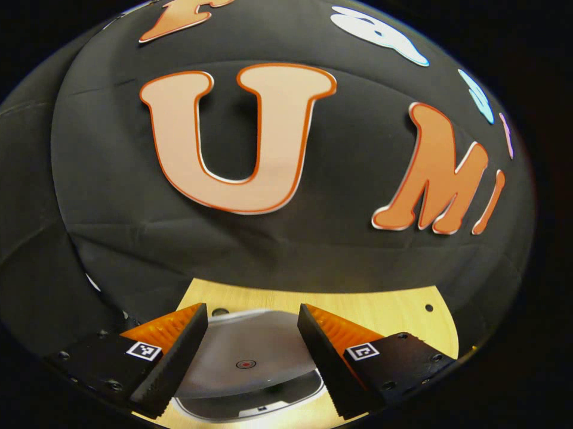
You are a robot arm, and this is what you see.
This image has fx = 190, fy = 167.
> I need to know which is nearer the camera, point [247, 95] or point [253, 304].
point [247, 95]
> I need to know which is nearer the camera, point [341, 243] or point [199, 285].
point [341, 243]
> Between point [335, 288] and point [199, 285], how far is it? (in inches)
17.8
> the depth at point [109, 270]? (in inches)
15.8
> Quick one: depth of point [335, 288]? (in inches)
22.3
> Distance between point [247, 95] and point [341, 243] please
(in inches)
15.6
